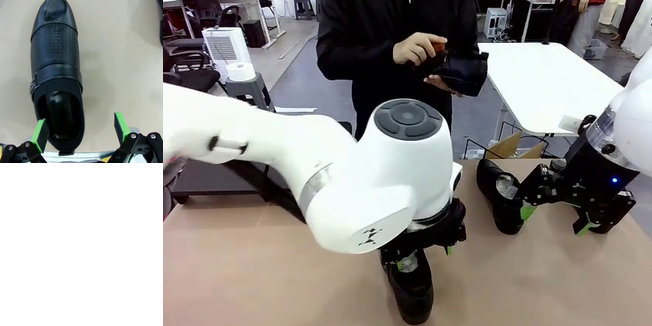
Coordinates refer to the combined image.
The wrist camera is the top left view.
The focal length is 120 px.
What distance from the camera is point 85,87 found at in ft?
0.83

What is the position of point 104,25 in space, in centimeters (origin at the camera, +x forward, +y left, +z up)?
(23.8, -4.7, 11.6)

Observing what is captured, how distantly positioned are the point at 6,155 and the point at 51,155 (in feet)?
1.37

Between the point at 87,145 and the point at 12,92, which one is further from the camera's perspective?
the point at 87,145

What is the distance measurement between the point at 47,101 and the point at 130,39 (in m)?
0.22

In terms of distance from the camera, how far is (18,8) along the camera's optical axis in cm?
20.3

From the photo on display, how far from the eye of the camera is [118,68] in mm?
257

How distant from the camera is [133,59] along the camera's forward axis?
259 millimetres

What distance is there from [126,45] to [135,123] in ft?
0.64

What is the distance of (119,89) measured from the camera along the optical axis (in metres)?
0.27

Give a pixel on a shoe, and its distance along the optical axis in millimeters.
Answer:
(55, 57), 168 millimeters

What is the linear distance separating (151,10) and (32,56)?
306 mm

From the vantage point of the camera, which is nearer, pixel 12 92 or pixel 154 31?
pixel 12 92

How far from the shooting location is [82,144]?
27.4 cm

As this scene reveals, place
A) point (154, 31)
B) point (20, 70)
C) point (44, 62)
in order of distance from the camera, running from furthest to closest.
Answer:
1. point (154, 31)
2. point (20, 70)
3. point (44, 62)

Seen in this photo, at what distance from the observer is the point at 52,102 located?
0.16 metres

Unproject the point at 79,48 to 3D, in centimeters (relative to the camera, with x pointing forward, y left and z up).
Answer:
(23.8, 0.4, 6.5)

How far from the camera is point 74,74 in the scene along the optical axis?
0.553 feet
